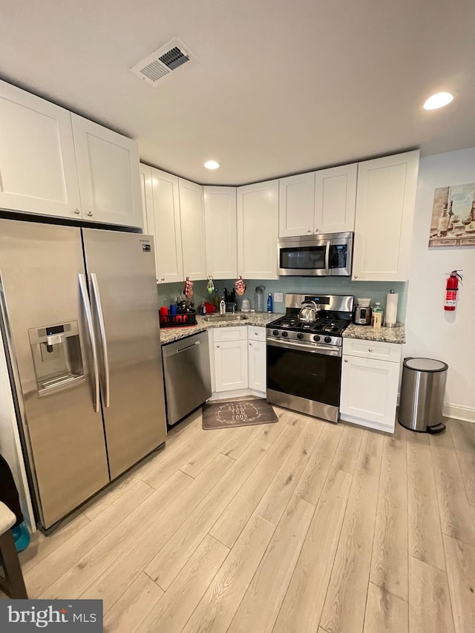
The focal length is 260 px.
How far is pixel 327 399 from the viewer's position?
264cm

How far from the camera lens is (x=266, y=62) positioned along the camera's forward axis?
1304mm

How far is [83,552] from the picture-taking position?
1.49 metres

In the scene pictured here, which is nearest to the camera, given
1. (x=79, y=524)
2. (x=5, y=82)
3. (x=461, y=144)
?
(x=5, y=82)

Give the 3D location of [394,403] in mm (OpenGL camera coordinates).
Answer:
(1388, -768, -2334)

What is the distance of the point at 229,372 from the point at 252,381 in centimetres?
30

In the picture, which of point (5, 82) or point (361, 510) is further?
point (361, 510)

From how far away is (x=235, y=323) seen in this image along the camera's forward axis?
2.94 metres

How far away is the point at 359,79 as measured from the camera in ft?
4.65

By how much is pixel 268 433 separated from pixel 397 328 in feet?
5.29

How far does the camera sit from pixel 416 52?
125cm

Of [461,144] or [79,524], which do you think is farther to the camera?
[461,144]

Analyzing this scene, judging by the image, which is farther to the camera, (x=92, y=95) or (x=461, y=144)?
(x=461, y=144)

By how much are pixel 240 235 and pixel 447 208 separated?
6.85 feet

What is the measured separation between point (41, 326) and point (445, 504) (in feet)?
8.92

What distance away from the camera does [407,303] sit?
2766 millimetres

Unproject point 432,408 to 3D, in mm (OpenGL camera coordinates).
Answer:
(1805, -853, -2445)

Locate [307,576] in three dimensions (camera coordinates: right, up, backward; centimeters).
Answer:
(36, -134, -135)

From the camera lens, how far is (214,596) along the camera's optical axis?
128 cm

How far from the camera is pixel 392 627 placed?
115cm

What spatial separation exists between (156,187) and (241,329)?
1680 mm

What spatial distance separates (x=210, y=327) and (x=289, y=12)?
2312 millimetres

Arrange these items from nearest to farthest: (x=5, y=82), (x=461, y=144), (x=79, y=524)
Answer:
(x=5, y=82) < (x=79, y=524) < (x=461, y=144)
